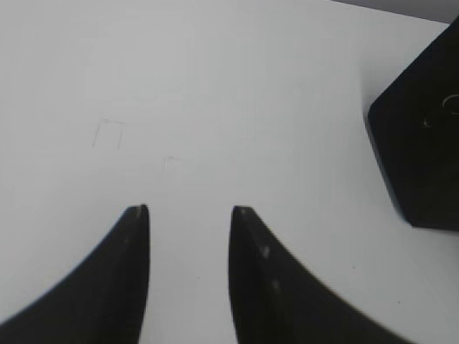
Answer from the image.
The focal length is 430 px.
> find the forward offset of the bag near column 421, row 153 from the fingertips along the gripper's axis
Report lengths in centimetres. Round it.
About 24 centimetres.
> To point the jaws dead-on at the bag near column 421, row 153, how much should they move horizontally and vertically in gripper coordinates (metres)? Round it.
0.20 metres to the right / 0.08 metres down.
